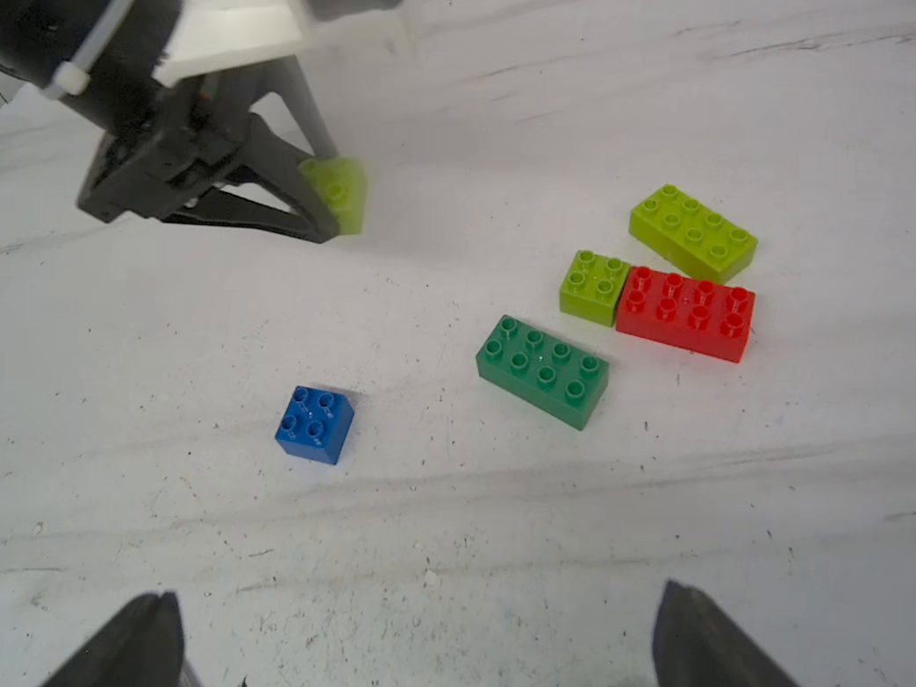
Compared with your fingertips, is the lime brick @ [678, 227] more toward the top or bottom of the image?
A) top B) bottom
A)
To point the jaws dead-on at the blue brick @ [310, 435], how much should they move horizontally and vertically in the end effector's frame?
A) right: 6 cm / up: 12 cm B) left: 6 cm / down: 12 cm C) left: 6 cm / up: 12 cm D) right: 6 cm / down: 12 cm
B)
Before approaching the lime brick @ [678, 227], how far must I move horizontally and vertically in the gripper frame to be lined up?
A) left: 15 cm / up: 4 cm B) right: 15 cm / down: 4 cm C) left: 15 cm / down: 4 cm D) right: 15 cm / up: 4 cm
B)
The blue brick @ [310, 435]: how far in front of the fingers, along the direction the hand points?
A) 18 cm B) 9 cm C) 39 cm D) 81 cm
A)
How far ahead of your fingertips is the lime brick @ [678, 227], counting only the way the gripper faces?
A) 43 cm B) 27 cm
B)
